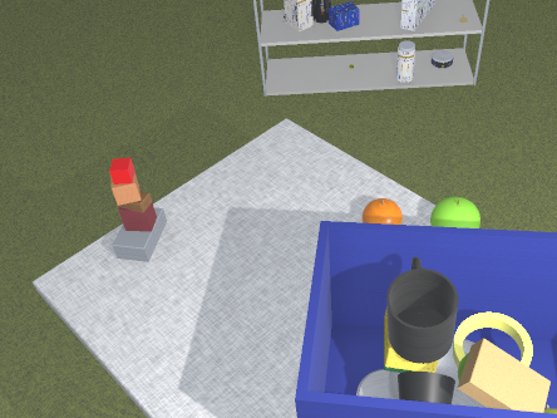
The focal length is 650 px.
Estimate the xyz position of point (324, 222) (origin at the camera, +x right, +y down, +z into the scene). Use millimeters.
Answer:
(60, 18, 846)

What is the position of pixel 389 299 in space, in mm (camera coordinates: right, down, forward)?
(130, 106, 753)

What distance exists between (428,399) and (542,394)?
4.91 inches

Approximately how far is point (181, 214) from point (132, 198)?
0.15 metres

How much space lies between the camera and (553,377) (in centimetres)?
89.9

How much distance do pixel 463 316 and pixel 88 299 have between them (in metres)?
0.60

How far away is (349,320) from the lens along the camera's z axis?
38.55 inches

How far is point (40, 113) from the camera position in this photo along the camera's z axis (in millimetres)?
2640

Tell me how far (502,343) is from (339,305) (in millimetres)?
245

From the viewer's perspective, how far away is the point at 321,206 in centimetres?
117.9

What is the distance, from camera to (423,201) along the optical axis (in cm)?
116.7

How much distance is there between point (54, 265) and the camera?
2042 mm

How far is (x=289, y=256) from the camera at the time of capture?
1100 mm

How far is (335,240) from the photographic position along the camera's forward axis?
0.85 m
